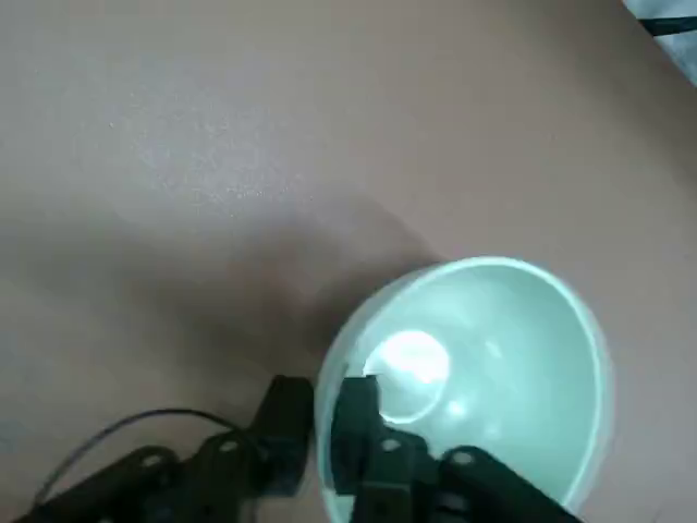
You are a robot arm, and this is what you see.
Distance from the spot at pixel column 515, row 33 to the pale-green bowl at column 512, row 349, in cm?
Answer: 15.2 cm
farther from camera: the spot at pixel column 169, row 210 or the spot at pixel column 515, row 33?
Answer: The spot at pixel column 515, row 33
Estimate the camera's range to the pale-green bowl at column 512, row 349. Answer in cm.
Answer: 18.0 cm
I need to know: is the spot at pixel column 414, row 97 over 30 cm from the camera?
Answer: No
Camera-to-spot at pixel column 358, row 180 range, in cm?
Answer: 19.0 cm
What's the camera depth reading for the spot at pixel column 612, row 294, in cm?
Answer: 23.1 cm
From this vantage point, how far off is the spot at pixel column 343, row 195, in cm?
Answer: 18.9 cm
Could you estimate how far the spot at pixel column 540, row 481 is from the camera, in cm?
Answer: 16.4 cm
